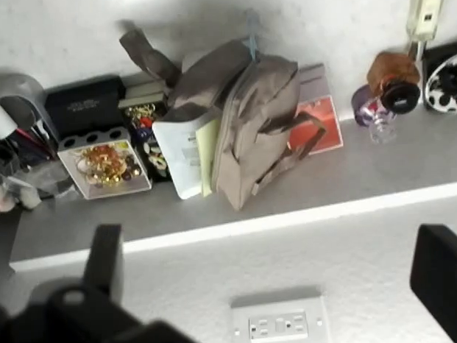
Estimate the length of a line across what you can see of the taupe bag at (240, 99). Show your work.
Actual span ≈ 19.6 cm
Opposite edges: (214, 50), (280, 173)
Span in the image = sqrt((280 - 214)^2 + (173 - 50)^2) = 140 px
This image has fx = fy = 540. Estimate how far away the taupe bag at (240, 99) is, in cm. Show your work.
Depth = focal length * actual span / span in the image = 540 * 19.6 / 140 = 75.6 cm
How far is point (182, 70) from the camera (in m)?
0.759
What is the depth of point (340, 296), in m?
0.648
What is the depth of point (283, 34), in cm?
74.0
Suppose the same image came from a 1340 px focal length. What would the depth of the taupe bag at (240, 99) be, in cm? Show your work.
Depth = focal length * actual span / span in the image = 1340 * 19.6 / 140 = 187.6 cm
